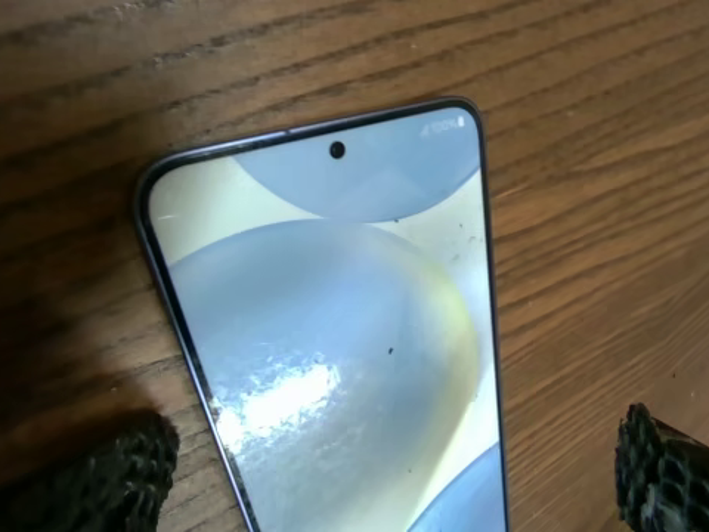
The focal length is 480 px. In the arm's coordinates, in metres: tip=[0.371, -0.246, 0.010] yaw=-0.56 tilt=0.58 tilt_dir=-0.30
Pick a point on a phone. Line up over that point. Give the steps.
Phone: at (313, 223)
Going straight down, the gripper lands at: (331, 374)
Gap right in the picture ~ -0.002 m
Gap up in the picture ~ 0.038 m
Picture right, in the arm's axes = (cos(yaw), sin(yaw)) = (cos(-0.56), sin(-0.56)) = (0.847, -0.531)
Picture up, in the arm's axes = (-sin(yaw), cos(yaw)) = (0.531, 0.847)
Move = gap right * picture right + gap up * picture up = -0.002 * (0.847, -0.531) + 0.038 * (0.531, 0.847) = (0.018, 0.033) m
Target = tip + move = (0.371, -0.246) + (0.018, 0.033) = (0.389, -0.213) m
Length of the move = sqrt(0.018**2 + 0.033**2) = 0.038 m
Lined up already (within 0.02 m)? 0.038 >= 0.02, so no
